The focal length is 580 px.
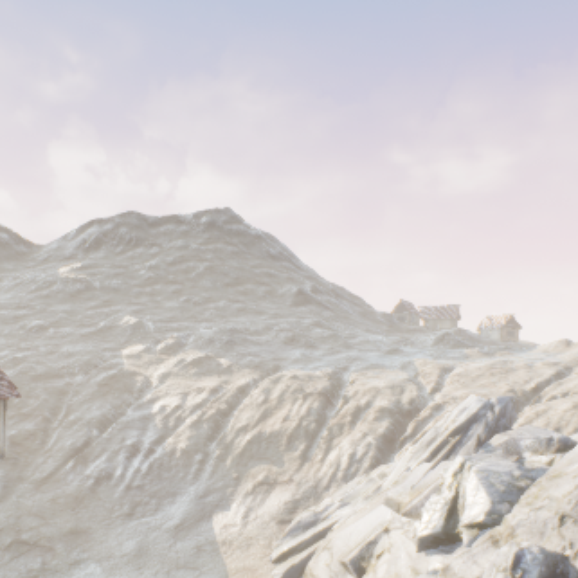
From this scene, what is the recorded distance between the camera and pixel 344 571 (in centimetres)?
3025

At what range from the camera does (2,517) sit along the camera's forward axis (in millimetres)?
38167

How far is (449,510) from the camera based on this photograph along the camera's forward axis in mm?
27656

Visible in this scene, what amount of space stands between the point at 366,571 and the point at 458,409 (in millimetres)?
12595

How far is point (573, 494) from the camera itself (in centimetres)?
2375

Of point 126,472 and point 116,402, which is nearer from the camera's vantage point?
point 126,472

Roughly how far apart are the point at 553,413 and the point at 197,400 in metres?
31.6

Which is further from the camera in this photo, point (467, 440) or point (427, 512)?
point (467, 440)

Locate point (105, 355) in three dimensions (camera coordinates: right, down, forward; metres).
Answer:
(-23.70, 8.88, 70.73)

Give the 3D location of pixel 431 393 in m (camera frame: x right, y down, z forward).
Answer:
(13.44, 10.67, 58.14)

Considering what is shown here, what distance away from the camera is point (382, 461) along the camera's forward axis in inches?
1787

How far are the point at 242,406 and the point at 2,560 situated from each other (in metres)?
27.2

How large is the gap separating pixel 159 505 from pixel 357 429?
59.2 ft

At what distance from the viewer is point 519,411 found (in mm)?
50220

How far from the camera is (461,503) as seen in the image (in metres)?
27.5

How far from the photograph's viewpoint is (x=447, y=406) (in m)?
52.0

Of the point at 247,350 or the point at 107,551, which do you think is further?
the point at 247,350

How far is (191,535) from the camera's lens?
38.3 m

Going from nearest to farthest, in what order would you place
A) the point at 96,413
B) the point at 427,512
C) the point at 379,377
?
the point at 427,512 < the point at 96,413 < the point at 379,377

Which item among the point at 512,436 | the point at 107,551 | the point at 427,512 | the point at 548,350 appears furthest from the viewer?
the point at 548,350

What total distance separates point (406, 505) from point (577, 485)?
10.4m

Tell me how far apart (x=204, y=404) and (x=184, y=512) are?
17269 millimetres

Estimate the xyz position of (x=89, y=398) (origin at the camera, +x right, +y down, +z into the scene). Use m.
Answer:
(-21.08, 11.80, 57.21)
